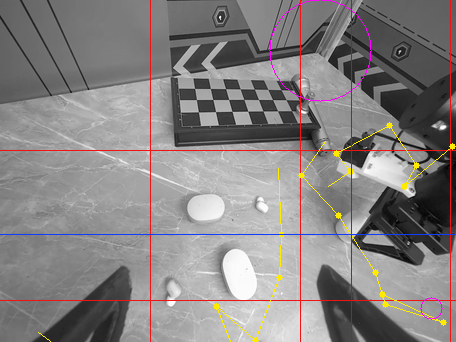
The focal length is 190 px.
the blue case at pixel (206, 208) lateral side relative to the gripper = left
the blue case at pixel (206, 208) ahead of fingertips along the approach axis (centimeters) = 18
